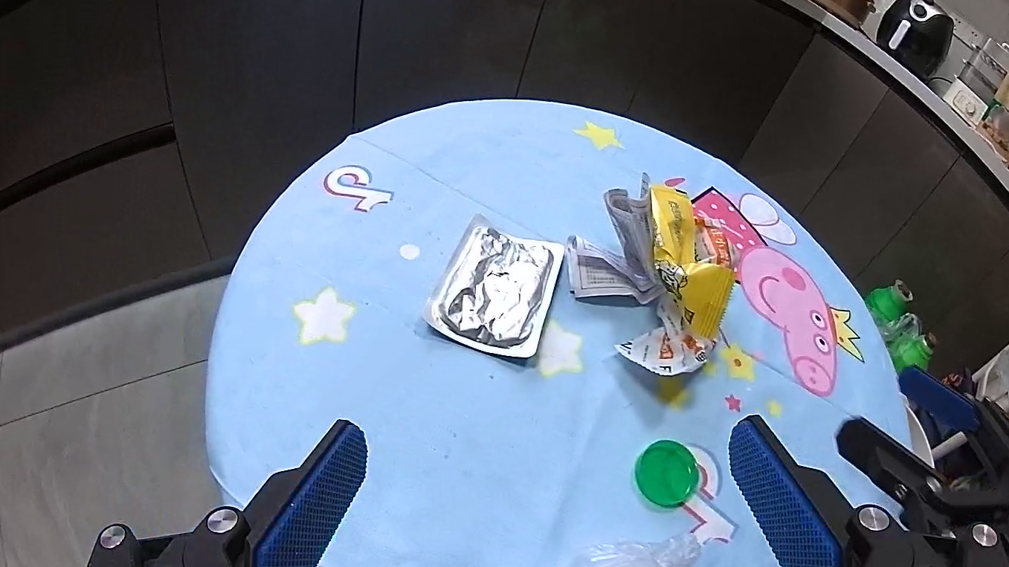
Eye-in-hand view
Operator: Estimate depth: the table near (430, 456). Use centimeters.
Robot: approximately 20.8cm
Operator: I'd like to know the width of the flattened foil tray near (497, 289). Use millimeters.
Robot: approximately 66mm
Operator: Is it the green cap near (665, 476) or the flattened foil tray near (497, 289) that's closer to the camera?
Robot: the green cap
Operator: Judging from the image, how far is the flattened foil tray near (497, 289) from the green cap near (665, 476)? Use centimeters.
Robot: approximately 14.5cm
